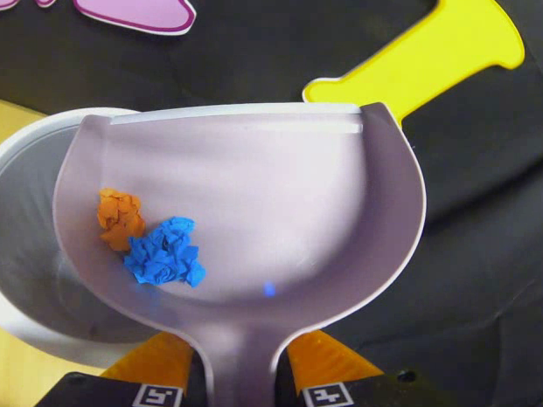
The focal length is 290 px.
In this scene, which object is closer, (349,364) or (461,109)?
(349,364)

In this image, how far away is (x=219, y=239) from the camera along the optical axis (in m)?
0.151

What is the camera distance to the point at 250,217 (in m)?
0.156

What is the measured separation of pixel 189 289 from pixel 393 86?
1.083 ft

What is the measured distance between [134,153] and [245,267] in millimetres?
105

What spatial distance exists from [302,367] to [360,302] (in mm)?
41

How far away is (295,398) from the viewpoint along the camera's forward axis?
69 mm

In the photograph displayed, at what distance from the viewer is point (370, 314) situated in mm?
662

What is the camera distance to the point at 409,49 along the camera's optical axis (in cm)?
24.4

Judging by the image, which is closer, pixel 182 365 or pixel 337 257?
pixel 182 365

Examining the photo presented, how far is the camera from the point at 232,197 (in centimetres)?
15.8

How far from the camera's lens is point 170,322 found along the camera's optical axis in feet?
0.356

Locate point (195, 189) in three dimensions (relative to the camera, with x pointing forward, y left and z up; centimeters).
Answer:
(15.8, 4.4, 0.9)

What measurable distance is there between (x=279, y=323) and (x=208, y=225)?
72 mm

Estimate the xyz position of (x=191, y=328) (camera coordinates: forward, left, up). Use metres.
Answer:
(0.111, 0.034, -0.065)

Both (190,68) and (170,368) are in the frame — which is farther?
(190,68)

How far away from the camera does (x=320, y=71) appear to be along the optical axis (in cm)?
28.4

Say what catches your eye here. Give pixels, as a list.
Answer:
- bin (24, 293)
